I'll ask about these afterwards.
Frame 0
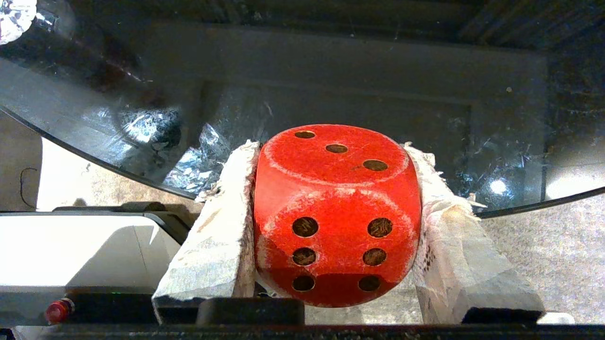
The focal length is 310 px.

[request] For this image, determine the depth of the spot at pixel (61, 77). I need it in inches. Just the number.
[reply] 8.2
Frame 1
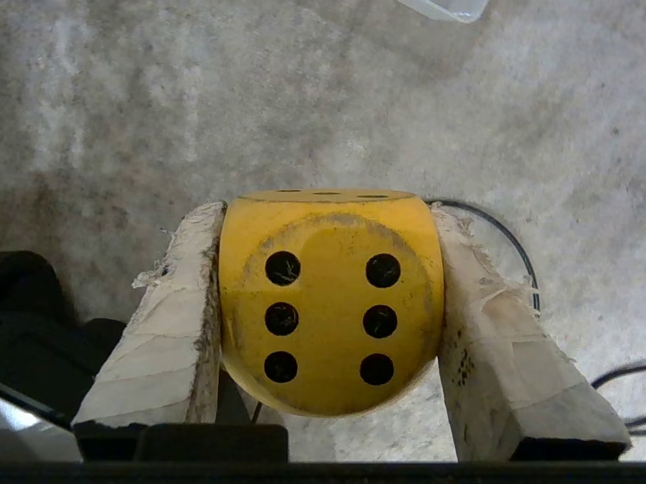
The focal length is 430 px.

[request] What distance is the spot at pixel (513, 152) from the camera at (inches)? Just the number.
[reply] 18.1
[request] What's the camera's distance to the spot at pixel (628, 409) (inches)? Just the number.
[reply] 22.9
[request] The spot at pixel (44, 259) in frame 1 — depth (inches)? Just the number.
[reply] 18.3
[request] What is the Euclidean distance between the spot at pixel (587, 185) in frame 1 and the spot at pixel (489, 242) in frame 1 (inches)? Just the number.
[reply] 4.5
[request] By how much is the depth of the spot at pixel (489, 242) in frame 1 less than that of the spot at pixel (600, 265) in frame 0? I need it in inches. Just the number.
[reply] 3.5
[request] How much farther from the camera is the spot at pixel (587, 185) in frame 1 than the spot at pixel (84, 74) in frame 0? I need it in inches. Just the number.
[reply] 10.5
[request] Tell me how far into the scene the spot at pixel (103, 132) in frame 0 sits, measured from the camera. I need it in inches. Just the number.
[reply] 8.1
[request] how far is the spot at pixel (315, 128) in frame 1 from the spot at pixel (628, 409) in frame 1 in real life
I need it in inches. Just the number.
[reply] 21.1
